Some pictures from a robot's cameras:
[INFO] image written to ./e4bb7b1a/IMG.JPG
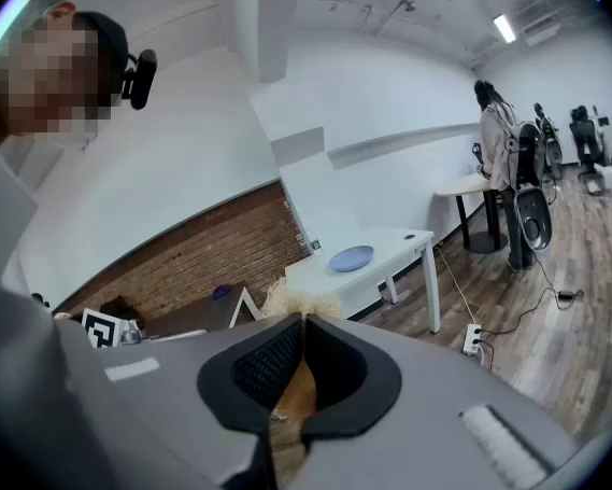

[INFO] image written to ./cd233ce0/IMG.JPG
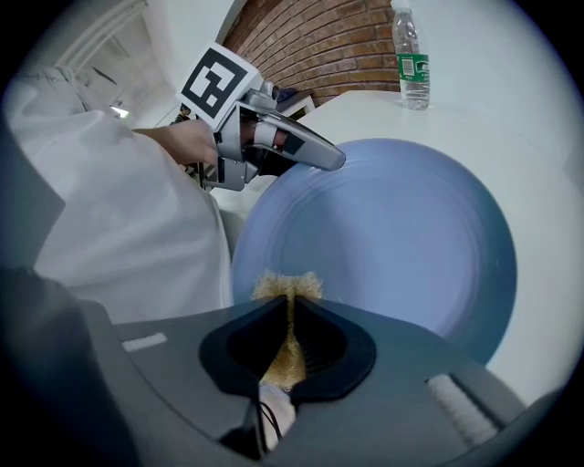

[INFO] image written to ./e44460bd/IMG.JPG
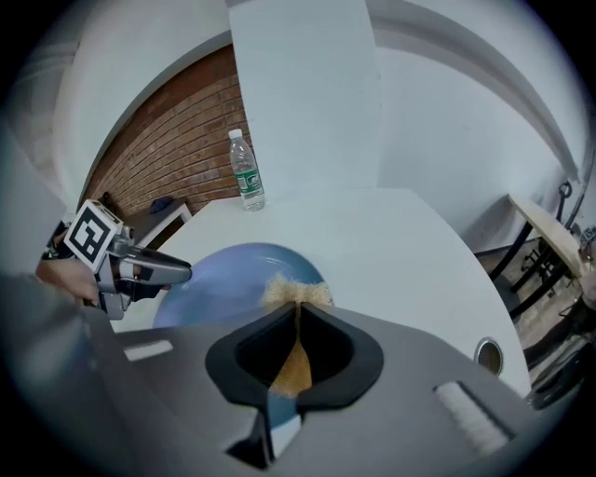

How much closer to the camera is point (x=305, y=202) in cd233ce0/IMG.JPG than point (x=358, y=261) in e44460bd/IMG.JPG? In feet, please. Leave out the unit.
0.2
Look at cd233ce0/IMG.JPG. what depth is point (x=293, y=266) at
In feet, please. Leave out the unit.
0.5
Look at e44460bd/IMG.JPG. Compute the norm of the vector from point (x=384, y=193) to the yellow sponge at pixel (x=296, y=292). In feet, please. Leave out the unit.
1.4
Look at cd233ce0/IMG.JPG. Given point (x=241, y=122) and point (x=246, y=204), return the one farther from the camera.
point (x=246, y=204)
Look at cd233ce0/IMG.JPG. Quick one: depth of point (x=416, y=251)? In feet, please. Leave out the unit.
0.3
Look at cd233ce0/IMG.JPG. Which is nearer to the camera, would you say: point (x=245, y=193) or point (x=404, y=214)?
point (x=404, y=214)
